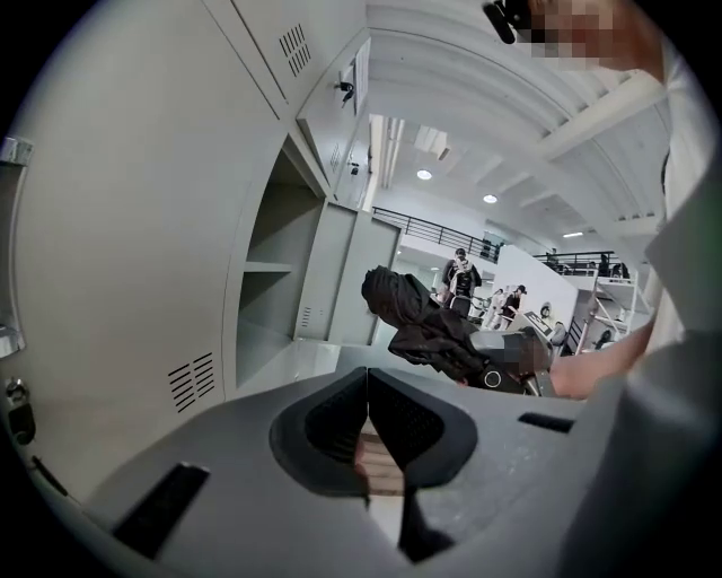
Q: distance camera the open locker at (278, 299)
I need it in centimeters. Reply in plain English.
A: Estimated at 47.5cm.
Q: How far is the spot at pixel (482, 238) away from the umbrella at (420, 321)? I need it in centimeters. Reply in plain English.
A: About 724.0cm, straight-line.
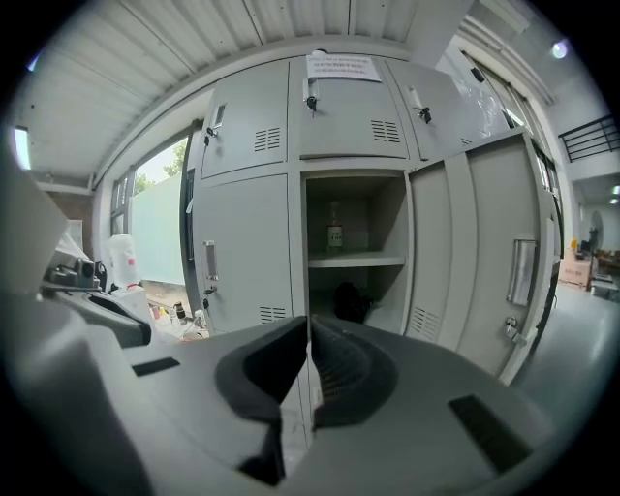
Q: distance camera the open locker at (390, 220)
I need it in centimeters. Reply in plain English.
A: Estimated at 42.2cm.
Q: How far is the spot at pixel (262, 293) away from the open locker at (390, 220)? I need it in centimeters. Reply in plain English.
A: About 42.7cm, straight-line.
